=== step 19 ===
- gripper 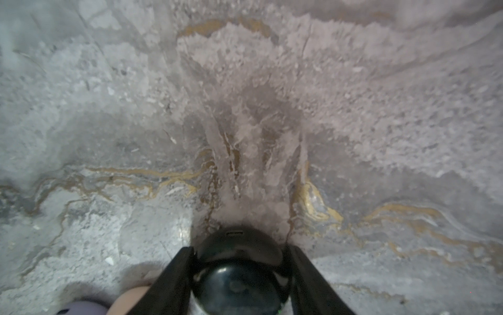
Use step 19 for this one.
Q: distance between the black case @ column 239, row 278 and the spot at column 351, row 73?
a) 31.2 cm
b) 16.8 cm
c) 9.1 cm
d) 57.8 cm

c) 9.1 cm

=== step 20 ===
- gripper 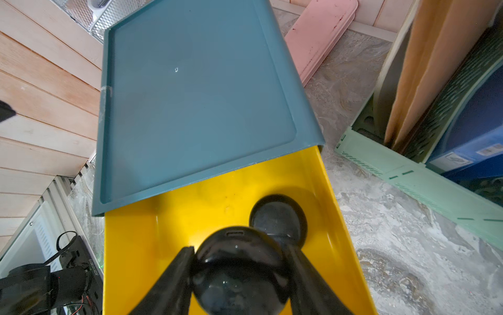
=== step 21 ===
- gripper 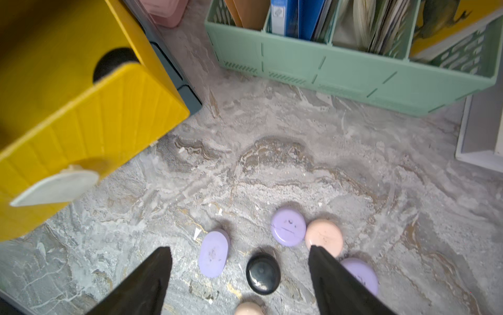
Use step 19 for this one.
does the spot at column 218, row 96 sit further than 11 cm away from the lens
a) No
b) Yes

a) No

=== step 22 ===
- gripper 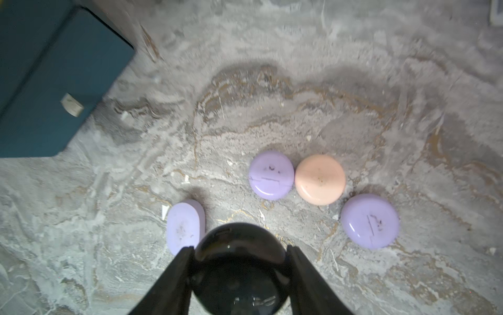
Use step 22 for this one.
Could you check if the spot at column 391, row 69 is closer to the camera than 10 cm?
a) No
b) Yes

a) No

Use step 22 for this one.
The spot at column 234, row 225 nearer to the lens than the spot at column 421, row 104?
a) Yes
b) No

a) Yes

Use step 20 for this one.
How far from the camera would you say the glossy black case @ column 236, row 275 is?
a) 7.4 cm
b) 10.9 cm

a) 7.4 cm

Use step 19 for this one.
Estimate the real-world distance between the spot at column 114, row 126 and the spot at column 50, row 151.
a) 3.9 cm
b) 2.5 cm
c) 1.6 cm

a) 3.9 cm

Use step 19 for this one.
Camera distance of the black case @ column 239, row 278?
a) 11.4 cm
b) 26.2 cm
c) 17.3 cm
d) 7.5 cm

d) 7.5 cm

